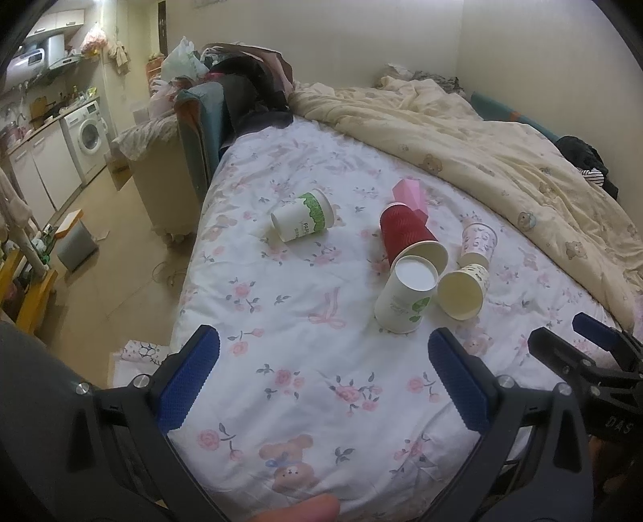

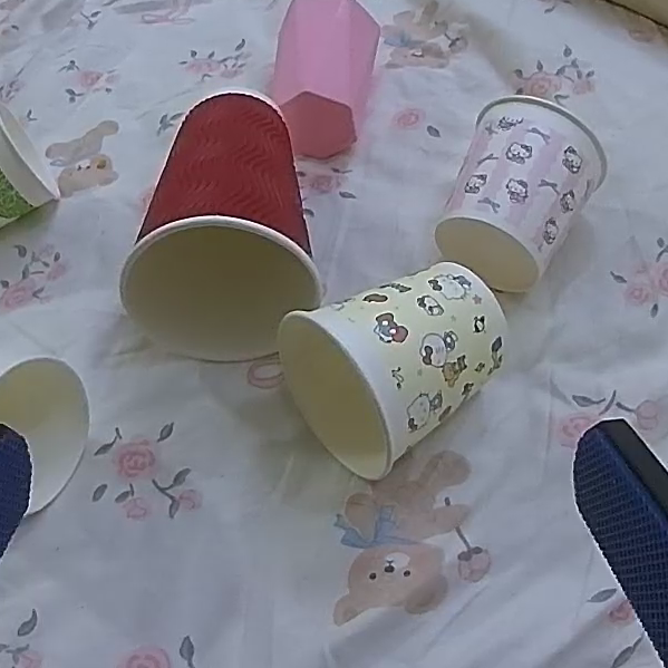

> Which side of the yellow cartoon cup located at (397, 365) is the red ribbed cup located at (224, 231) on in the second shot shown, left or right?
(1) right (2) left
(2) left
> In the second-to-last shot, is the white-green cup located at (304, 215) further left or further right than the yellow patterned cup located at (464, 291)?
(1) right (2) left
(2) left
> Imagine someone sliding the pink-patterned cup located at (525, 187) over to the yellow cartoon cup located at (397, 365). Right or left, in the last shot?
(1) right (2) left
(2) left
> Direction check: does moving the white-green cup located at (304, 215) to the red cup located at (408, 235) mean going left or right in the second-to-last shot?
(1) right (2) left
(1) right
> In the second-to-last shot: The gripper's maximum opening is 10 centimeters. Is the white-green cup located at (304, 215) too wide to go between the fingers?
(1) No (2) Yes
(1) No
